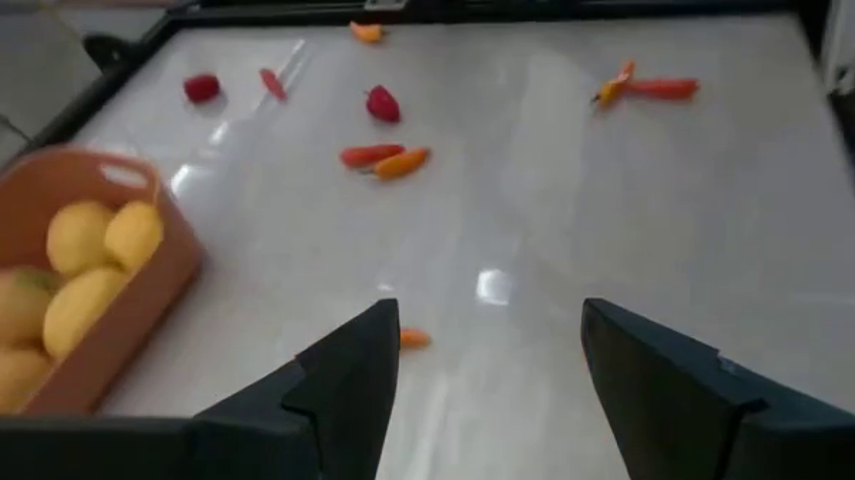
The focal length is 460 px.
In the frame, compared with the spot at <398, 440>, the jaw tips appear higher.
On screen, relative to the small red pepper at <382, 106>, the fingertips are lower.
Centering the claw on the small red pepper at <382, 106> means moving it 72 millimetres left and 32 millimetres up.
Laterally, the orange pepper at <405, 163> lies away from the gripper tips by 47 millimetres left.
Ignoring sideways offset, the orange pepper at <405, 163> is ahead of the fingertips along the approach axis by 293 millimetres.
